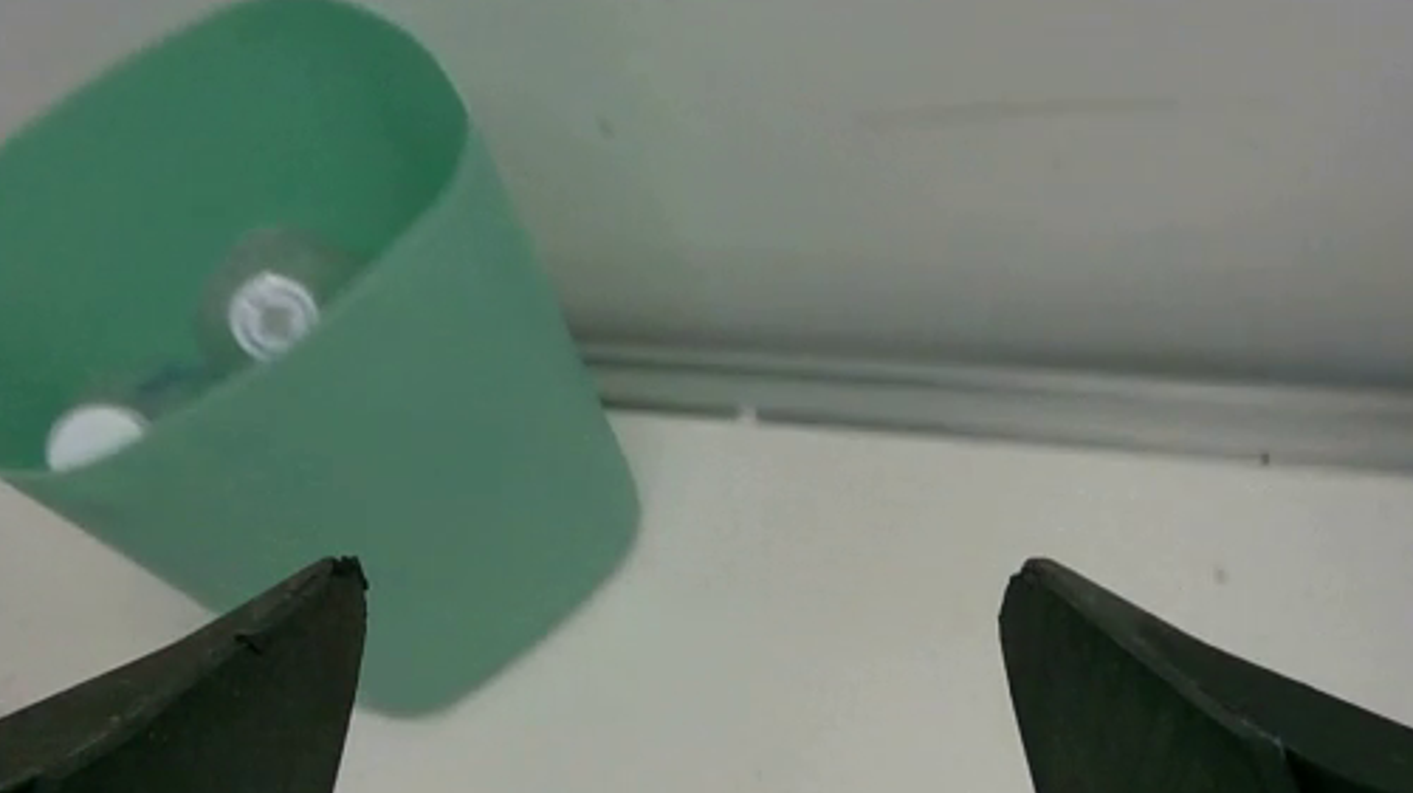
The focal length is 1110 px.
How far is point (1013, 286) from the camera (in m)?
0.572
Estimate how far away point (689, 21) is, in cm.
49.4
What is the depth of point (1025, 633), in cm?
14.0
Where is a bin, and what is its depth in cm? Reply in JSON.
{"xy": [430, 438], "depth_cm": 41.1}
